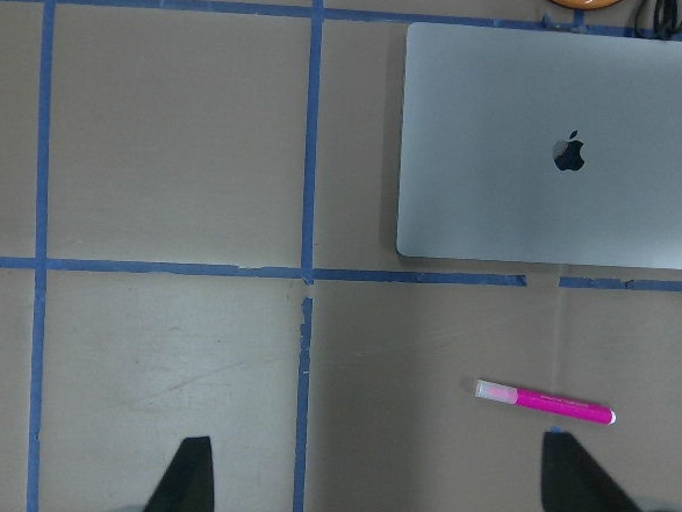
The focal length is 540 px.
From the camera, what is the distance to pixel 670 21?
51.0 cm

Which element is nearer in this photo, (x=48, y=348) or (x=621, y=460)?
(x=48, y=348)

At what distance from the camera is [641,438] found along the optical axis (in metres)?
0.524

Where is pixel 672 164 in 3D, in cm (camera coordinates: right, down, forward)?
(31.1, -8.6, 51.0)

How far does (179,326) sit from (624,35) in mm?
501

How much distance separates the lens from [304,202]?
498mm

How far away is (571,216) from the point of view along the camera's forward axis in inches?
19.90

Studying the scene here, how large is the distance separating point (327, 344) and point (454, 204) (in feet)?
0.576

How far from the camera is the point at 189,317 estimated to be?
49.5 cm

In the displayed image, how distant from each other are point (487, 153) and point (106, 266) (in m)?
0.365

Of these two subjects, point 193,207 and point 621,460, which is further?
point 621,460

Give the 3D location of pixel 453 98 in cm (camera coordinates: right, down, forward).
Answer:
(10.4, -14.6, 49.7)

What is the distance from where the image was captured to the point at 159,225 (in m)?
0.491

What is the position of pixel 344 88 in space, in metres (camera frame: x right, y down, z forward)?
(0.003, -0.155, 0.497)

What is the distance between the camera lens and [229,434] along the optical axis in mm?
500

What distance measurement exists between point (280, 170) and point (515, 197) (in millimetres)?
219

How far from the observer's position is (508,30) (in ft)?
1.637

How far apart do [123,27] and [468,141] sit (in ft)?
1.086

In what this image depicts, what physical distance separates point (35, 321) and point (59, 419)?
9.3cm

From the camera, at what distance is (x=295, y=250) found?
0.499 metres
